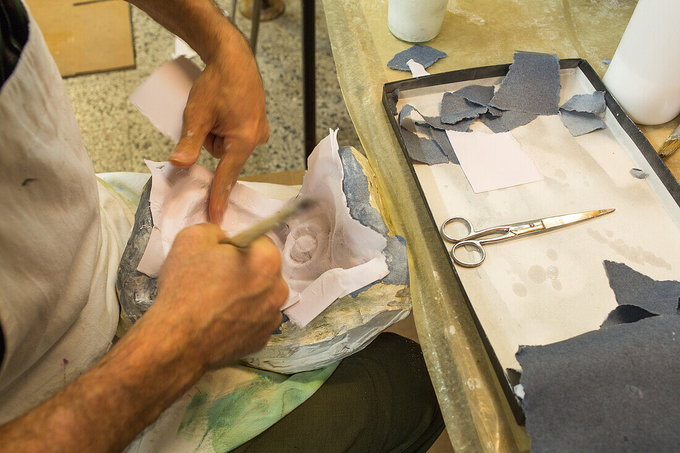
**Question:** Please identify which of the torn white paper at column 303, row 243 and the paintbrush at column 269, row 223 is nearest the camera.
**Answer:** the paintbrush

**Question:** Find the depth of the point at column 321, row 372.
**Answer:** 0.62 m

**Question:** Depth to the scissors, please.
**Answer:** 0.59 m

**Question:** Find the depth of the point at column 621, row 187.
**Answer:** 0.64 m

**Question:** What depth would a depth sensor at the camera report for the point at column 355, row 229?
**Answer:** 0.58 m

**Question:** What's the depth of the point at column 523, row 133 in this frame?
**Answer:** 0.69 m

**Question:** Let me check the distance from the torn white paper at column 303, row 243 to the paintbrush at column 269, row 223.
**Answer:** 0.18 m

